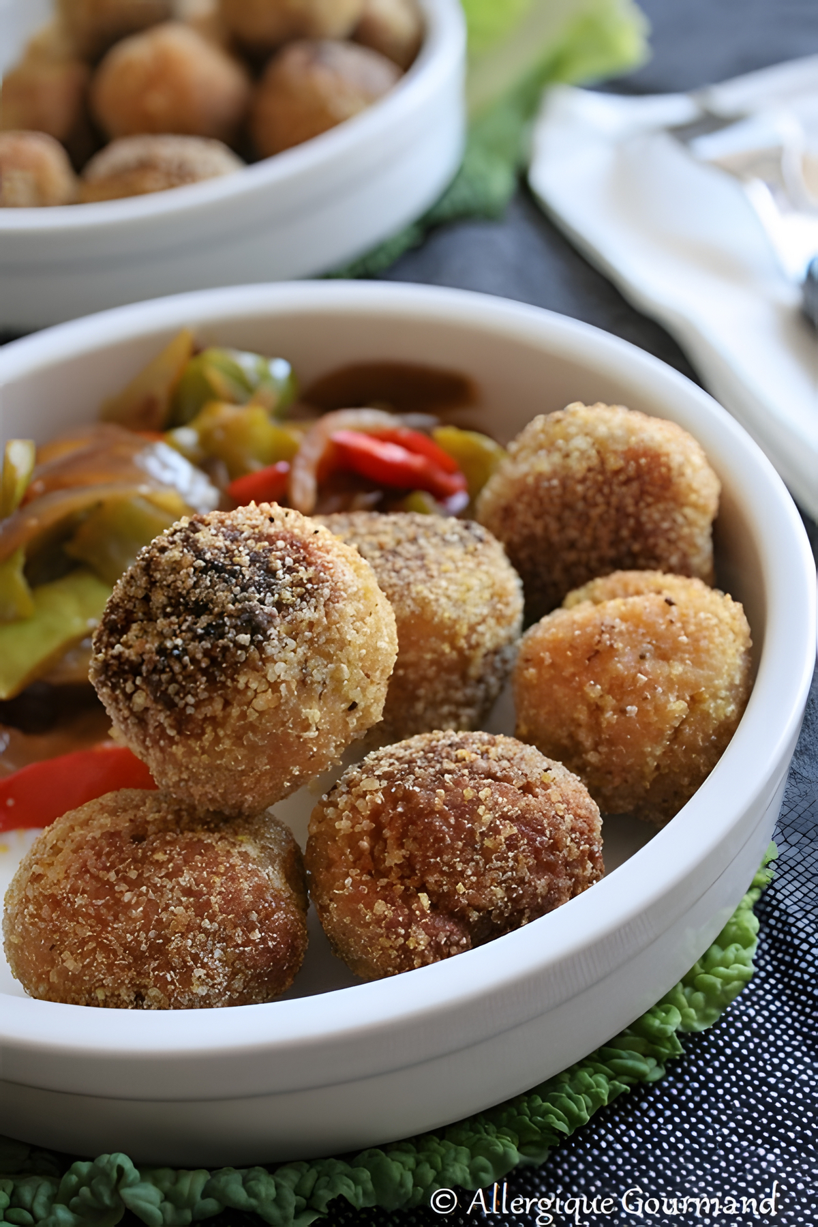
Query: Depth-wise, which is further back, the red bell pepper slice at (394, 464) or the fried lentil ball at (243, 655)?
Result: the red bell pepper slice
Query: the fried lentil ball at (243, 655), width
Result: 3.9 centimetres
